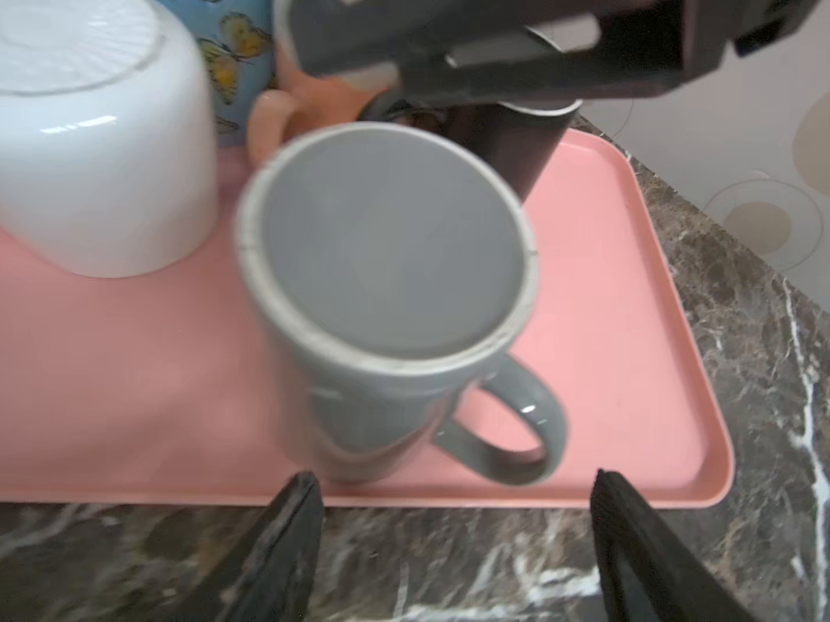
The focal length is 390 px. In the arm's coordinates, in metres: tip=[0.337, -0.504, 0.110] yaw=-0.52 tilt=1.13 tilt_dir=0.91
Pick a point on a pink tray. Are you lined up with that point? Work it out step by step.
Pink tray: at (53, 375)
Where the gripper would land if lowered vertically: (390, 536)
Gap right in the image ≈ -0.139 m
Gap up in the image ≈ 0.048 m
Image right, in the arm's axes = (cos(yaw), sin(yaw)) = (cos(-0.52), sin(-0.52)) = (0.868, -0.497)
Image up, in the arm's axes = (-sin(yaw), cos(yaw)) = (0.497, 0.868)
Move = gap right × image right + gap up × image up = -0.139 × (0.868, -0.497) + 0.048 × (0.497, 0.868) = (-0.097, 0.111) m
Goal = tip + move = (0.337, -0.504) + (-0.097, 0.111) = (0.240, -0.393) m
Distance to move = √((-0.097)² + 0.111²) = 0.147 m
Lined up (within 0.02 m)? 0.147 ≥ 0.02, so no
